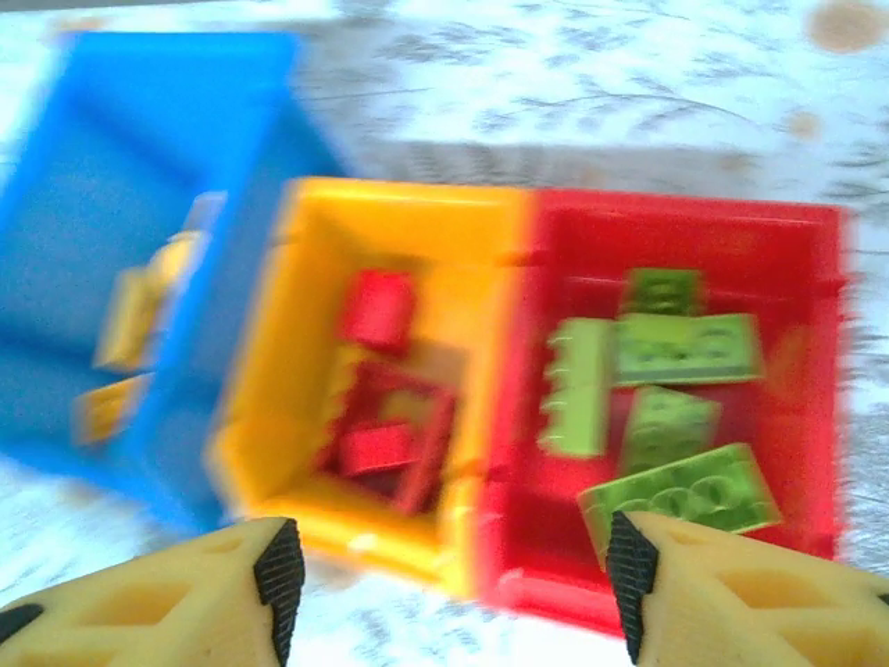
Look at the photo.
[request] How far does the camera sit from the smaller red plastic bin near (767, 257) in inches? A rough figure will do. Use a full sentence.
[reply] The range from the camera to the smaller red plastic bin near (767, 257) is 9 in.
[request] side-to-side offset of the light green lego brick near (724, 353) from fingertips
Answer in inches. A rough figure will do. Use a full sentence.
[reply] The sideways correction needed to align the end effector with the light green lego brick near (724, 353) is 5 in to the right.
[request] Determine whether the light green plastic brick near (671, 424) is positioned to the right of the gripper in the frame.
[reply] yes
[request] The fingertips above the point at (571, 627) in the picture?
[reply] Yes.
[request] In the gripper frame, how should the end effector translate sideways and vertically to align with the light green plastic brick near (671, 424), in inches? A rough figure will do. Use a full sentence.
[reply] The in-plane displacement from the gripper axis to the light green plastic brick near (671, 424) amounts to 4 in to the right and 3 in down.
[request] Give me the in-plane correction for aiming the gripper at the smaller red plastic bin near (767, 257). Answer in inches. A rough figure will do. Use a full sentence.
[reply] For the TCP to aim directly at the smaller red plastic bin near (767, 257), the required in-plane correction is 5 in to the right and 0 in up.
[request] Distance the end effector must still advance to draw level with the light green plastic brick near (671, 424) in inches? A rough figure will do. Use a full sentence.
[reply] The remaining forward travel before the fingers are even with the light green plastic brick near (671, 424) is 5 in.
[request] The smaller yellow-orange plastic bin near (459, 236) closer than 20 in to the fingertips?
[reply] yes
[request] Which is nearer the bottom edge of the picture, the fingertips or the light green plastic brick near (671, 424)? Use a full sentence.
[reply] The fingertips are nearer the bottom of the picture than the light green plastic brick near (671, 424).
